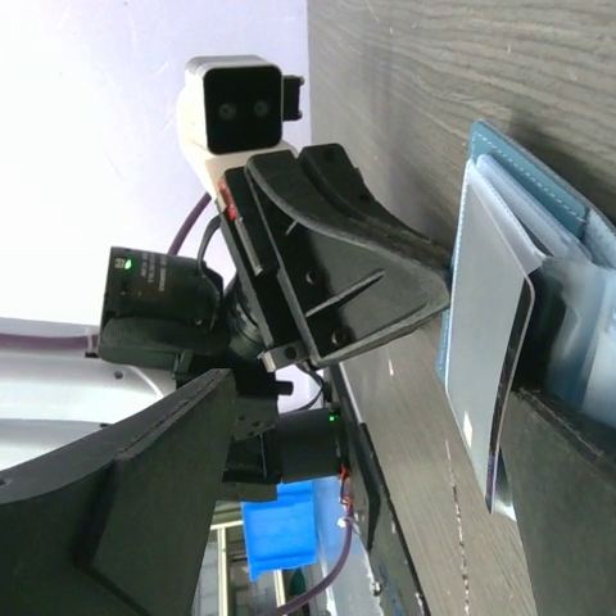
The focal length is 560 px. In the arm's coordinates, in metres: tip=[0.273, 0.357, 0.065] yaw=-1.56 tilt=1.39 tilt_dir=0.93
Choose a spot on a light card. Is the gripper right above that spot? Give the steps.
Light card: pixel (484, 321)
Where the gripper would land: (470, 373)
Gap right in the image ~ 0.008 m
Gap up in the image ~ 0.018 m
Image right, in the arm's axes = (cos(yaw), sin(yaw)) = (cos(-1.56), sin(-1.56)) = (0.011, -1.000)
Image up, in the arm's axes = (-sin(yaw), cos(yaw)) = (1.000, 0.011)
Move = gap right * image right + gap up * image up = 0.008 * (0.011, -1.000) + 0.018 * (1.000, 0.011) = (0.018, -0.008) m
Target = tip + move = (0.273, 0.357) + (0.018, -0.008) = (0.291, 0.349) m
Distance to move = sqrt(0.018**2 + (-0.008)**2) = 0.01970 m
Lined up (within 0.02 m)? 0.01970 < 0.02, so yes
